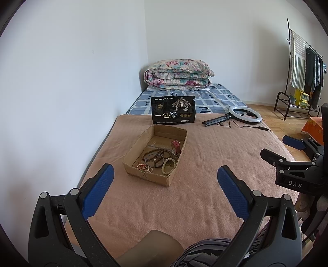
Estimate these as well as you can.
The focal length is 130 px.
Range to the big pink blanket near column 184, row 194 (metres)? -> 0.346 m
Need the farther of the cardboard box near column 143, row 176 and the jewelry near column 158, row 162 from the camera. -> the jewelry
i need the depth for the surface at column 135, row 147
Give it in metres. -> 0.469 m
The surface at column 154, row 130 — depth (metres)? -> 0.595 m
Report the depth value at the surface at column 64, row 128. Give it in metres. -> 0.334 m
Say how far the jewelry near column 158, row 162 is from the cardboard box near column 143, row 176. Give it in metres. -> 0.099 m
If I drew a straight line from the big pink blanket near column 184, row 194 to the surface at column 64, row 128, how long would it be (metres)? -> 0.451 m
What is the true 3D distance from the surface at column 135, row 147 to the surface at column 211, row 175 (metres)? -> 0.296 m
